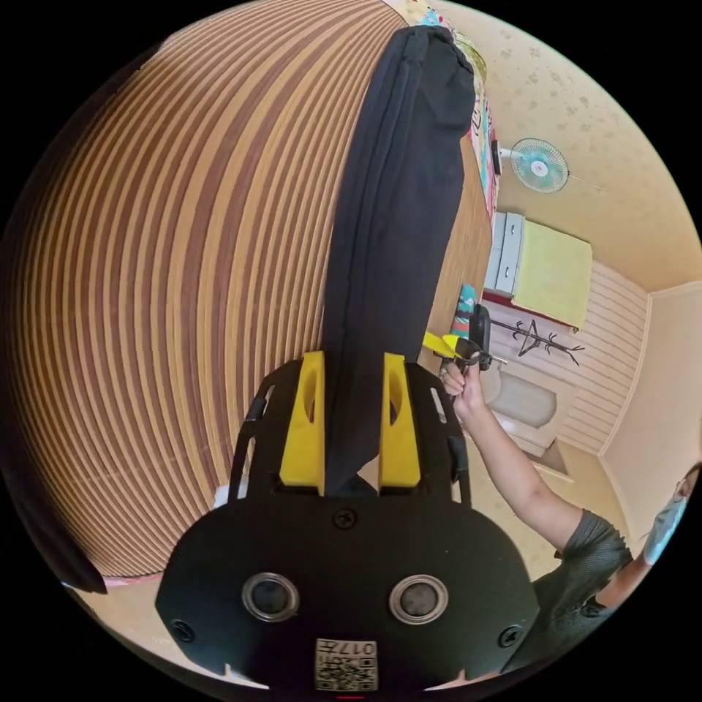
What's the depth of pixel (524,348) in this frame? No need to be exact. Tell me briefly. Answer: Close to 1.9 m.
Need depth of pixel (509,241) from the camera. No need to be exact. Tell me briefly. Answer: About 1.5 m from the camera.
Determine the distance from pixel (522,435) to pixel (524,348). No need to be exact. Tell me briefly. Answer: Approximately 1.2 m.
camera to pixel (522,435) distance pls
No need to be exact. Tell me briefly. Answer: Approximately 2.1 m.
the depth at pixel (496,374)? No need to be exact. Tell me briefly. Answer: Maybe 2.3 m.
Range to pixel (518,317)? No need to be exact. Tell me briefly. Answer: Depth: 1.9 m.
